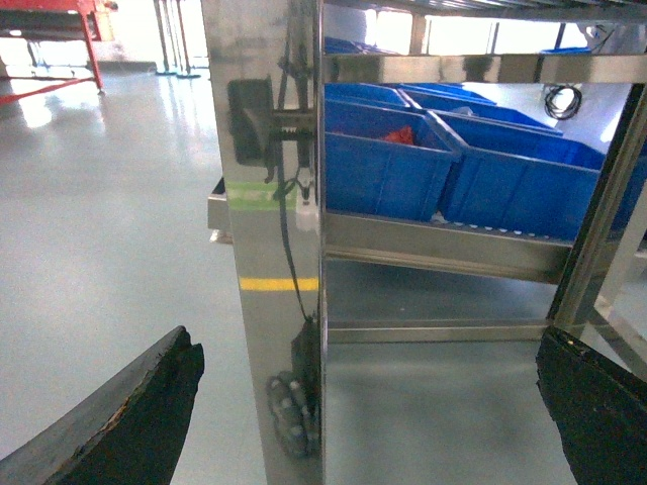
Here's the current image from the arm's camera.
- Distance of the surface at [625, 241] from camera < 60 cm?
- No
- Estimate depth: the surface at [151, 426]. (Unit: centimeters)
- Estimated at 7.7 cm.
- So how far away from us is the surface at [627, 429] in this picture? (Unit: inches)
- Roughly 2.9 in.
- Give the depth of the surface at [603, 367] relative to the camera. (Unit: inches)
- Maybe 3.1 in.
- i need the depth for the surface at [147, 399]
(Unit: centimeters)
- The depth is 7.5 cm.
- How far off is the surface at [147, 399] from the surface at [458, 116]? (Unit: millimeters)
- It comes to 1184 mm.
